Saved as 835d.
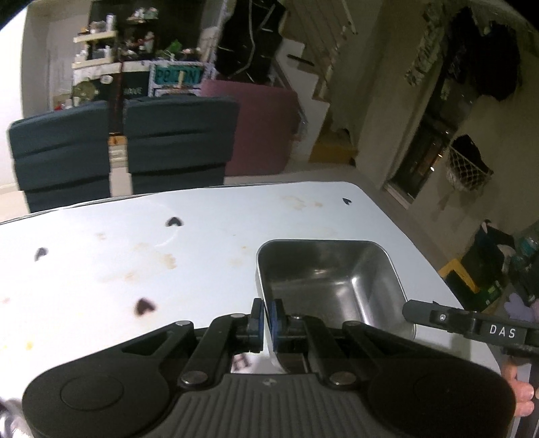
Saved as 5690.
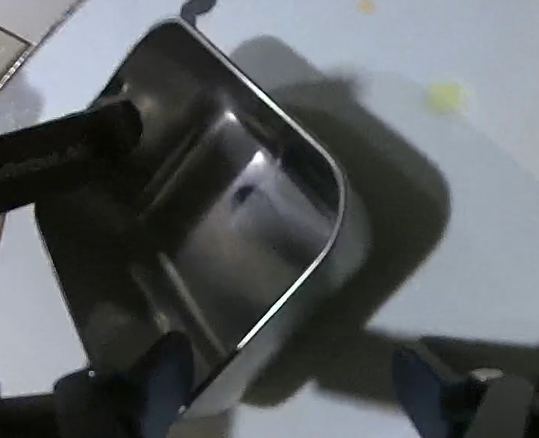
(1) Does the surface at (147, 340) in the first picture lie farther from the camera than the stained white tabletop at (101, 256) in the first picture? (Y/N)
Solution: N
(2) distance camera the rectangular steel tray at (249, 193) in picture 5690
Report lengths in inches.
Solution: approximately 7.9 in
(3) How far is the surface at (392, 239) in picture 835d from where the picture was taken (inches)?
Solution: approximately 21.4 in
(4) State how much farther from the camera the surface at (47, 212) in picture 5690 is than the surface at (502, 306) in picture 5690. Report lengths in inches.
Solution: approximately 2.1 in
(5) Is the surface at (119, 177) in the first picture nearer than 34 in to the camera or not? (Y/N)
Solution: N
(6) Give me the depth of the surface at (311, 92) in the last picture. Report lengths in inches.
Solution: approximately 8.2 in
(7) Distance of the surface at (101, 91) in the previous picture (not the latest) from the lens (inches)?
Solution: approximately 47.4 in
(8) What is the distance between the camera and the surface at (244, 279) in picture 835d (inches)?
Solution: approximately 14.4 in
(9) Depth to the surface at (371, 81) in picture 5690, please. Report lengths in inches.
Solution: approximately 7.6 in
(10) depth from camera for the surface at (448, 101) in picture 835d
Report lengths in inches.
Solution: approximately 62.6 in
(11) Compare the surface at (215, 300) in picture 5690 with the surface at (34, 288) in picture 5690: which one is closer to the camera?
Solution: the surface at (215, 300) in picture 5690
